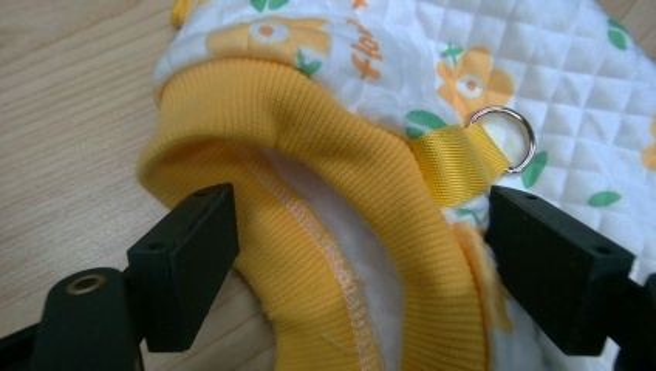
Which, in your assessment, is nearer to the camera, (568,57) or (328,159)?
(328,159)

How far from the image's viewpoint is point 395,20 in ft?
0.393

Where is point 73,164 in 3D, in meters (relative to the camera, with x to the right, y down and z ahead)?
(-0.081, -0.007, 0.106)

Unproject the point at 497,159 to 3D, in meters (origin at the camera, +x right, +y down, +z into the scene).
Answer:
(0.056, -0.009, 0.112)

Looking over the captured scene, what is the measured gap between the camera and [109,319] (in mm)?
49

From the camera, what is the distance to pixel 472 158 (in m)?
0.083

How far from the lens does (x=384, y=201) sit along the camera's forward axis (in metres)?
0.083

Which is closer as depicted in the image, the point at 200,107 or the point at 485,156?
the point at 200,107

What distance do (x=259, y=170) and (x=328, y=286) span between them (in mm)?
38

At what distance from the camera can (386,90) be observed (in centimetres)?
8.7

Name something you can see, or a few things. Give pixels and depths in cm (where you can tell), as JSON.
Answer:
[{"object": "metal ring", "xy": [509, 129]}, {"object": "yellow ribbed collar", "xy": [324, 116], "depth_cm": 8.1}]

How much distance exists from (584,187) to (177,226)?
0.121 m

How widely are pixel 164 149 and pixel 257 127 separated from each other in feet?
0.070

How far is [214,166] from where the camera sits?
86mm

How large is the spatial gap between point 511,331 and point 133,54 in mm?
145

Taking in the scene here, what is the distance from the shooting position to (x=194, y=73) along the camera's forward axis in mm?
84

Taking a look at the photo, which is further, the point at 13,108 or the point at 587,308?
the point at 13,108

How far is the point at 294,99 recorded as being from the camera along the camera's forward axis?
3.15 inches
